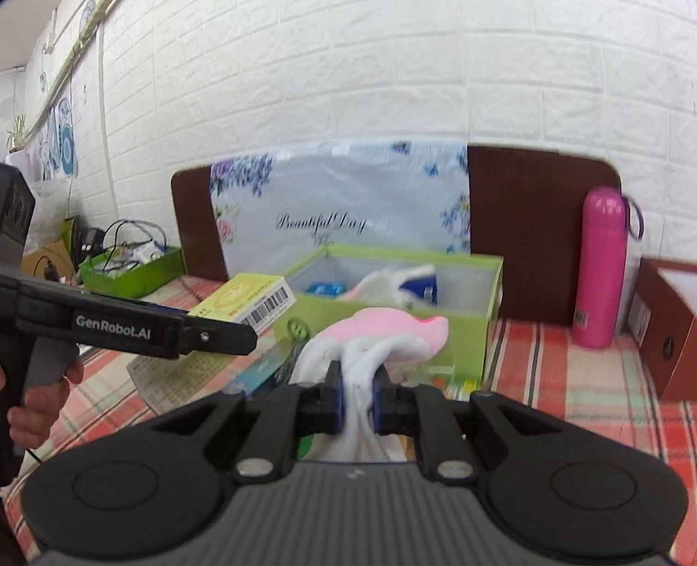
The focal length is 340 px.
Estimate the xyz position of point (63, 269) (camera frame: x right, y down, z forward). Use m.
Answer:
(-0.990, -0.051, 0.875)

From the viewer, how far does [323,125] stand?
49.9 cm

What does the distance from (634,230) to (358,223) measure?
405 mm

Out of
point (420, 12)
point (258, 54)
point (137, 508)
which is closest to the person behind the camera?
point (137, 508)

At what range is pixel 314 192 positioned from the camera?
52.7 cm

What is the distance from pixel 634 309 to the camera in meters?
0.350

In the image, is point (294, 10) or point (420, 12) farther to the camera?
point (294, 10)

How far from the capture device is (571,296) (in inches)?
15.82

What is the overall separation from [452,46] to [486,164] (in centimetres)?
17.6

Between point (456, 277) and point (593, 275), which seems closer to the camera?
point (593, 275)

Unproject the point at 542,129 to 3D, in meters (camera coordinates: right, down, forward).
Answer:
(0.252, -0.202, 0.361)

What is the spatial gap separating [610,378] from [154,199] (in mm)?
986

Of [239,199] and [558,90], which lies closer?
[558,90]

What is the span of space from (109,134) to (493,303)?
1093 millimetres

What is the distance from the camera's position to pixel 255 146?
0.570m

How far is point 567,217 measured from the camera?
14.59 inches

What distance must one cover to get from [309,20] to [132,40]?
59.7 cm

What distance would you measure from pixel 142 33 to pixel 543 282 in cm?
104.2

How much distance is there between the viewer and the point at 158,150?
695mm

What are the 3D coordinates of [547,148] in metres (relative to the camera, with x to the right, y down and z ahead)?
(0.259, -0.178, 0.367)

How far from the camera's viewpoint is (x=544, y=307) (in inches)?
16.77

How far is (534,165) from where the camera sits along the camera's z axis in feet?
1.210

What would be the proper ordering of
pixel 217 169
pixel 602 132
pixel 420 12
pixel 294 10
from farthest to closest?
pixel 217 169 → pixel 294 10 → pixel 420 12 → pixel 602 132
